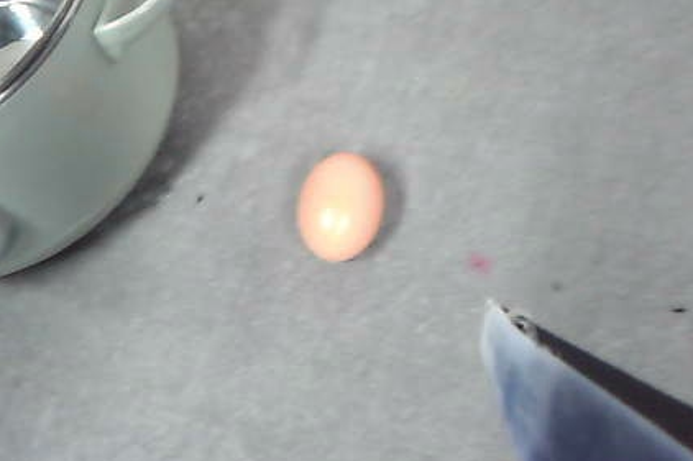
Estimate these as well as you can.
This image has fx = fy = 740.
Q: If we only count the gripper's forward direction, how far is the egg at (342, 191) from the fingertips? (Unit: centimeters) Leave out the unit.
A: 22.9
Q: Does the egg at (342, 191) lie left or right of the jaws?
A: right
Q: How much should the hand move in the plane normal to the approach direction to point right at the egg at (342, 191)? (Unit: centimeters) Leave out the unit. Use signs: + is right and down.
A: 4.8, 6.8
